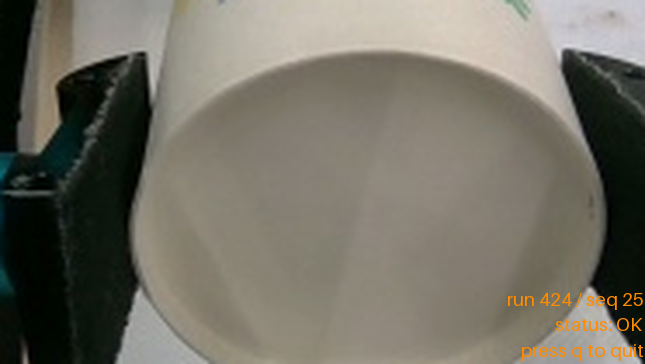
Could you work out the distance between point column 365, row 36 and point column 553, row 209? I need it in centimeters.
Close to 2.9 cm.

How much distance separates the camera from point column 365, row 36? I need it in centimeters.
Close to 7.5 cm.

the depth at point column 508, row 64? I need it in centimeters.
7.8 cm.

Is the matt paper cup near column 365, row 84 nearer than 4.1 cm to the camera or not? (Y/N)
N.

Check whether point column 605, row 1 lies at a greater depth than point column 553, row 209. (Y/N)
Y.

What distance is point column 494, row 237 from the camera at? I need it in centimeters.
Somewhere near 8.5 cm.

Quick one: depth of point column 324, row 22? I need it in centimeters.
The depth is 7.7 cm.

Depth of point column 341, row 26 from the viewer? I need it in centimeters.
Close to 7.6 cm.

